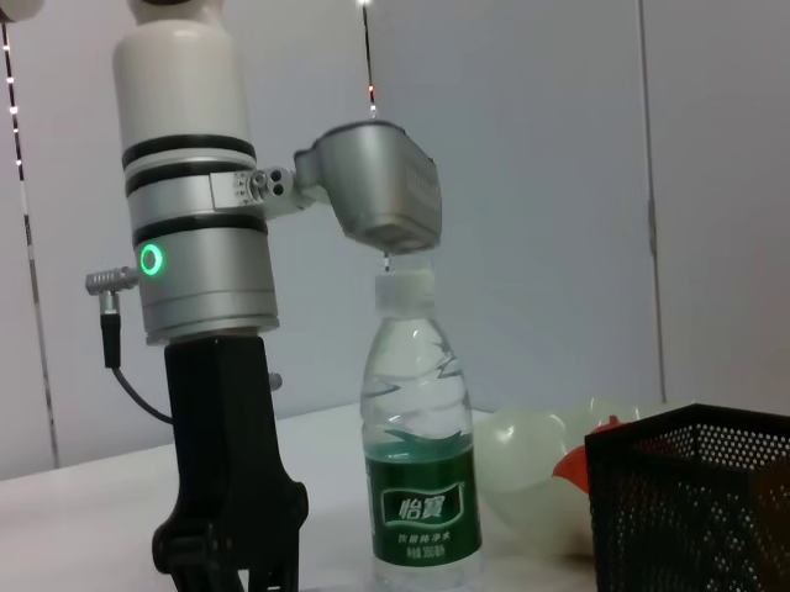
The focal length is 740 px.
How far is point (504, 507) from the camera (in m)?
0.415
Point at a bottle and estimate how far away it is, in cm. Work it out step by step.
Position in the image: (415, 407)
Opposite edges: (363, 434), (470, 426)
Span in pixels = √((470 − 363)² + (434 − 426)²) = 107 px
Physical span ≈ 5.6 cm
Depth = focal length × physical span / span in pixels = 740 × 5.6 / 107 = 38.7 cm
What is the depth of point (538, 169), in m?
0.735
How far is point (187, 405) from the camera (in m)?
0.316
